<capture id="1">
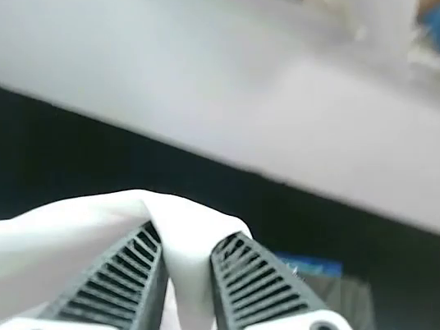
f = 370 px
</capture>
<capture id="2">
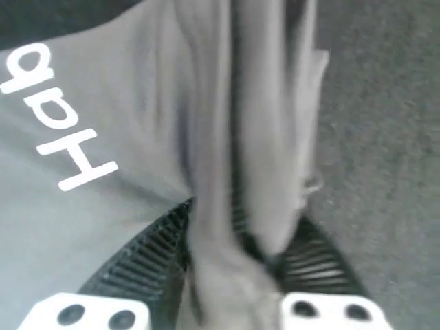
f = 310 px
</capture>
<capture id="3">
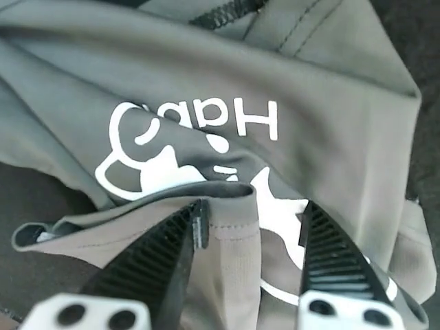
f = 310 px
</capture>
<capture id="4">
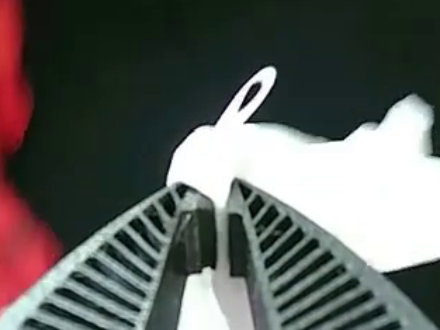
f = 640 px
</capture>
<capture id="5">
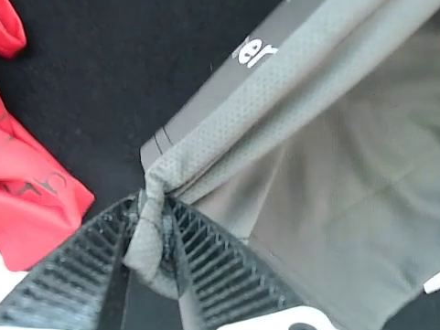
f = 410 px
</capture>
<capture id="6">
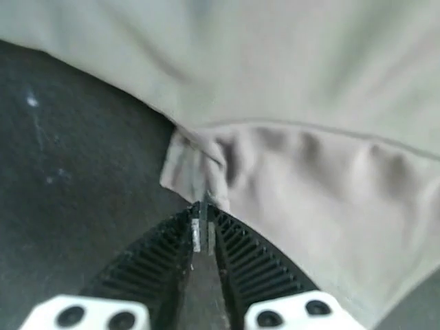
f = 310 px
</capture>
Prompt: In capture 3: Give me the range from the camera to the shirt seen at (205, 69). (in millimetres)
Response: 120

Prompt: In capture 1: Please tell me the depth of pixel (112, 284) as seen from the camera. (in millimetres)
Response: 93

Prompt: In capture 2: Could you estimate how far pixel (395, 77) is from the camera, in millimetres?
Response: 103

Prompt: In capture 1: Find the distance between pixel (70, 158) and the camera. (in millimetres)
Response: 465

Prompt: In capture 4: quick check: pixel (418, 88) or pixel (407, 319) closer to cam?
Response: pixel (407, 319)

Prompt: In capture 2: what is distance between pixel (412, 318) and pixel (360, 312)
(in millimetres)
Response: 96

